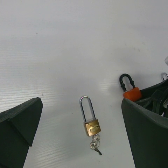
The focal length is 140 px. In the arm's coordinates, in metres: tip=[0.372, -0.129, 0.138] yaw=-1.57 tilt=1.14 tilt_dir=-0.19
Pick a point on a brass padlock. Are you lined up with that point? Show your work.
Brass padlock: at (92, 126)
Where the gripper would land if it went straight down: (57, 106)
Error right in the image ~ 0.070 m
Error up in the image ~ -0.039 m
Image right, in the arm's axes = (cos(yaw), sin(yaw)) = (cos(-1.57), sin(-1.57)) = (0.001, -1.000)
Image up, in the arm's axes = (-sin(yaw), cos(yaw)) = (1.000, 0.001)
Move = error right * image right + error up * image up = 0.070 * (0.001, -1.000) + (-0.039) * (1.000, 0.001) = (-0.039, -0.070) m
Target = tip + move = (0.372, -0.129) + (-0.039, -0.070) = (0.333, -0.199) m
Distance to move = sqrt((-0.039)**2 + (-0.070)**2) = 0.080 m
Lined up (within 0.02 m)? 0.080 >= 0.02, so no
